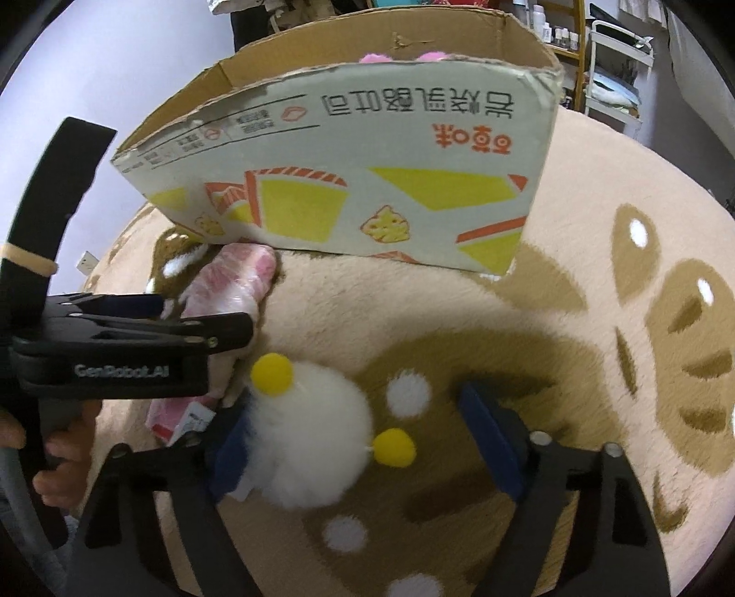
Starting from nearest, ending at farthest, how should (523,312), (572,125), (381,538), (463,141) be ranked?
(463,141) < (381,538) < (523,312) < (572,125)

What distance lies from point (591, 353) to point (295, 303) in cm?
16.3

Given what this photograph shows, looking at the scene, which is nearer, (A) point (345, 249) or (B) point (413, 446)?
(B) point (413, 446)

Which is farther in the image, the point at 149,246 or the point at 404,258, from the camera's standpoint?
the point at 149,246

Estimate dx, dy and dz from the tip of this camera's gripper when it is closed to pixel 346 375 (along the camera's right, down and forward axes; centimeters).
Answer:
(-1.1, -0.2, 0.5)

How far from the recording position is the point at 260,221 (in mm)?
151

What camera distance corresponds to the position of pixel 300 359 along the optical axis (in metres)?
0.143

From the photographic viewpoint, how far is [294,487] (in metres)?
0.109

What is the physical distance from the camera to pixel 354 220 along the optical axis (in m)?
0.130

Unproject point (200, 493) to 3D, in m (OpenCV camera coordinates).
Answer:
(-0.042, 0.048, 0.050)

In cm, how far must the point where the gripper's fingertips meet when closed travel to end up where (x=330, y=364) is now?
2.2

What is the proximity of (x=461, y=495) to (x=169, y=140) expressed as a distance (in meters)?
0.208

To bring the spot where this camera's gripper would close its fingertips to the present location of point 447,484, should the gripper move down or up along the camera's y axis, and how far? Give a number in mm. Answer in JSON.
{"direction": "down", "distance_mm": 41}

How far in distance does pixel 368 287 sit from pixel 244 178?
0.281ft

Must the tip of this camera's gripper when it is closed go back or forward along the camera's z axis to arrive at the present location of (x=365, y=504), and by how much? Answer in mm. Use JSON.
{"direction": "back", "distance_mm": 25}

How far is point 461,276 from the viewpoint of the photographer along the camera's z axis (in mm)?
144

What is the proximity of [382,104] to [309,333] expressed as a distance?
115 mm

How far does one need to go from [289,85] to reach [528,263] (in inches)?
5.57

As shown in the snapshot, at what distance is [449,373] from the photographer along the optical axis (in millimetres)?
123

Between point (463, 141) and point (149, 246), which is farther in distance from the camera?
point (149, 246)

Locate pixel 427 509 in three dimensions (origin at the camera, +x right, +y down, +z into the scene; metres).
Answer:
(0.027, 0.088, 0.097)

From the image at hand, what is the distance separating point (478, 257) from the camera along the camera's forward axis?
0.130m

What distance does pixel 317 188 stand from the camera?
0.374 feet

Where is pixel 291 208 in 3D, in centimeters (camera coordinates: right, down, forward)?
(-3.7, -4.8, 13.2)

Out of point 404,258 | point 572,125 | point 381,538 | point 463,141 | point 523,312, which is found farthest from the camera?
point 572,125

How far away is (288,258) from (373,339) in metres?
0.081

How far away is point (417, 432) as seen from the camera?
0.375 ft
